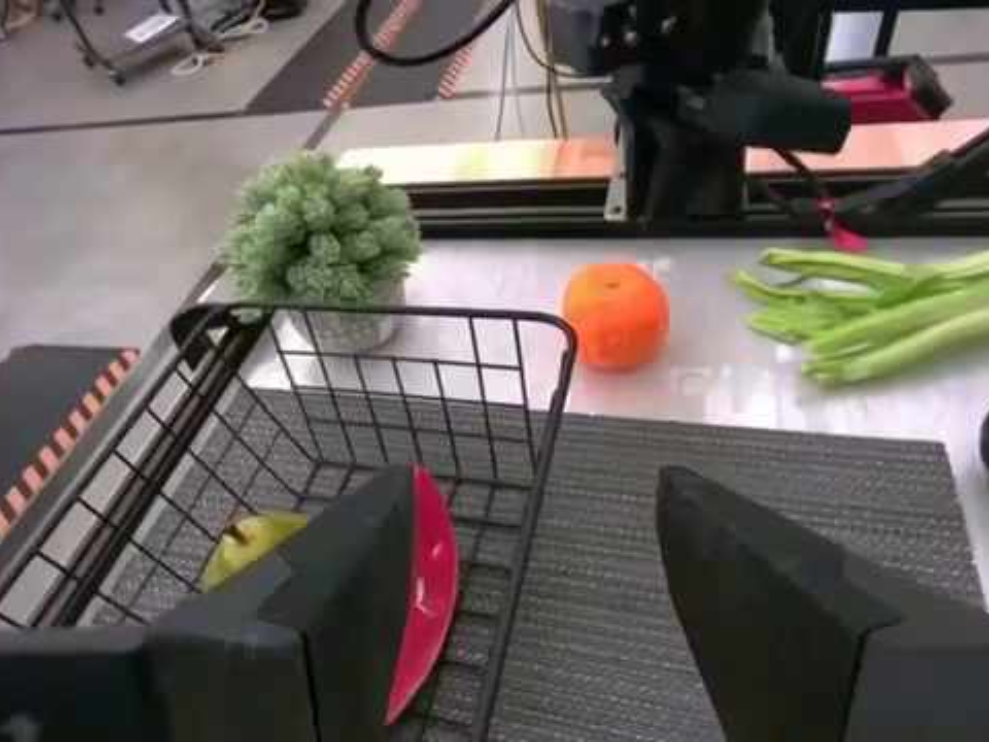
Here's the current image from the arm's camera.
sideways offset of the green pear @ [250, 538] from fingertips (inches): left 4.6
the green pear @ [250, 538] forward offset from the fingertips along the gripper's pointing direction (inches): 6.7
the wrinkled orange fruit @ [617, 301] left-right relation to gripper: right
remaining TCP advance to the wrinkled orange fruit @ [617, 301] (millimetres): 333
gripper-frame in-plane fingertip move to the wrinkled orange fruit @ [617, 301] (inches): right 3.1; down 1.9
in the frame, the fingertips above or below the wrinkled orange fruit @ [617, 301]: below
